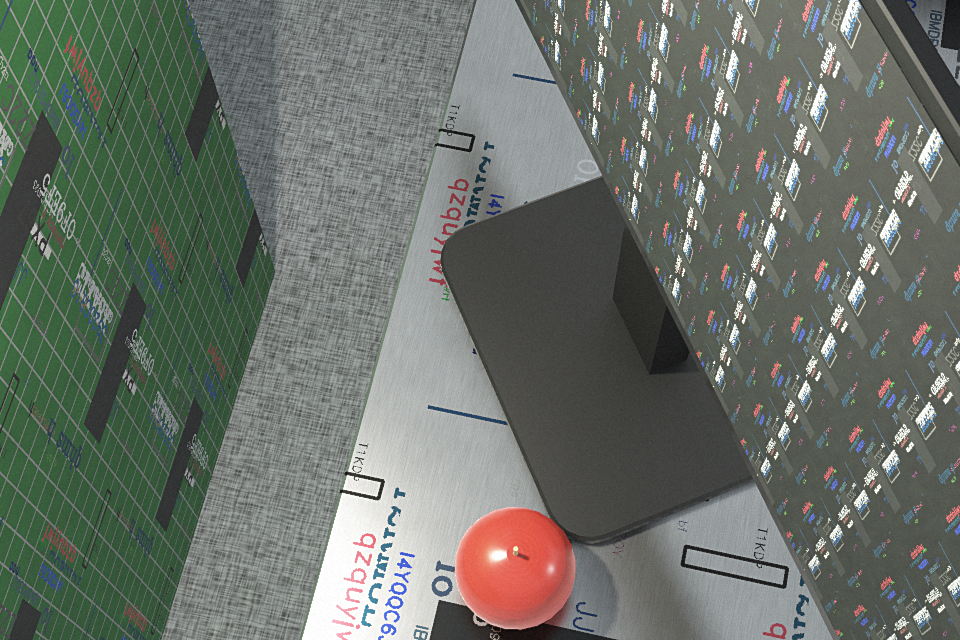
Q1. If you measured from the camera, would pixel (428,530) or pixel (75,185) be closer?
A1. Pixel (428,530)

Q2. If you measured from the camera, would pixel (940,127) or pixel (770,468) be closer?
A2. Pixel (940,127)

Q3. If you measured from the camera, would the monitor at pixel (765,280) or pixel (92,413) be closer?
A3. The monitor at pixel (765,280)

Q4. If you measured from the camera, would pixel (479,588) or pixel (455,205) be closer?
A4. Pixel (479,588)

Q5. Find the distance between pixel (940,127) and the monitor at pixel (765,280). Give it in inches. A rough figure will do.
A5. 8 inches

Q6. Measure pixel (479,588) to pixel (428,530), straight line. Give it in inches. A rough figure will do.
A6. 3 inches

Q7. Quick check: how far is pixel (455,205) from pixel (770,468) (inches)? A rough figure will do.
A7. 13 inches

